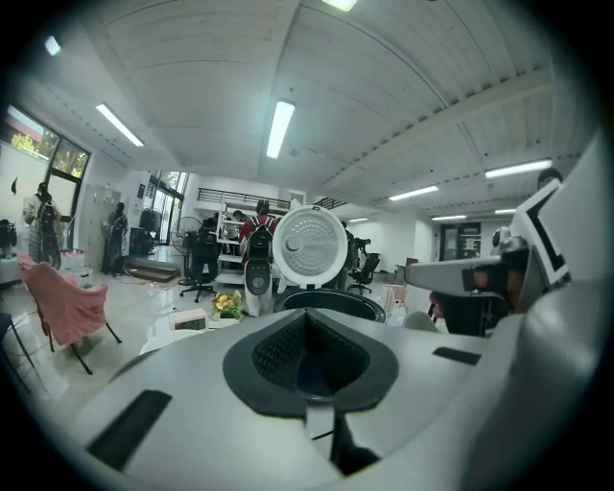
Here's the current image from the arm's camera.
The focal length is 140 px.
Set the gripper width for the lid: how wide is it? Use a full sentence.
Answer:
The lid has a width of 0.266 metres.
